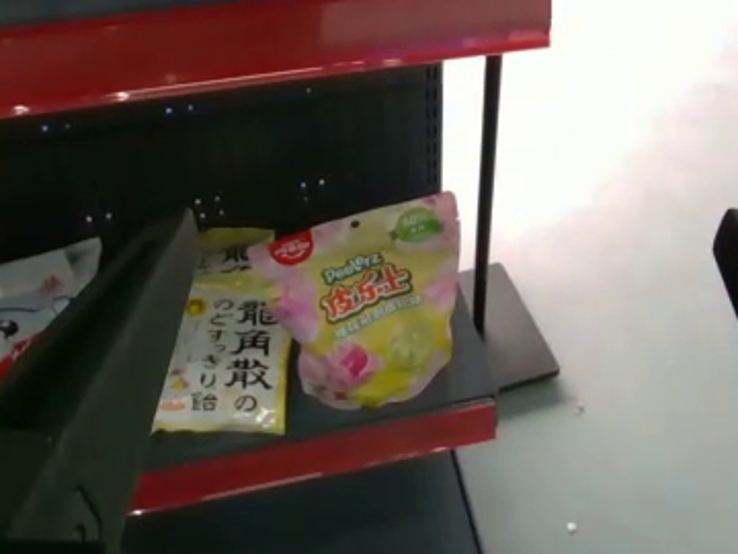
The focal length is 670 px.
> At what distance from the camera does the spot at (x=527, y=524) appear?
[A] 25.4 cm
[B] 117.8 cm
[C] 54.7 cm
B
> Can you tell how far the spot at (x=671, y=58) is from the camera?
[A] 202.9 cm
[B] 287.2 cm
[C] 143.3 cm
A
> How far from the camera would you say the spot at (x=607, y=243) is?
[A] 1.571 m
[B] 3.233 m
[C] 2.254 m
A
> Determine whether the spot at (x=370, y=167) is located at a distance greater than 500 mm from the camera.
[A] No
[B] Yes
B
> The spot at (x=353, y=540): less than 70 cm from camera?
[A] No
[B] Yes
A
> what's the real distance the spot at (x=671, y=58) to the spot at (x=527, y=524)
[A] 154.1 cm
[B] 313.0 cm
A
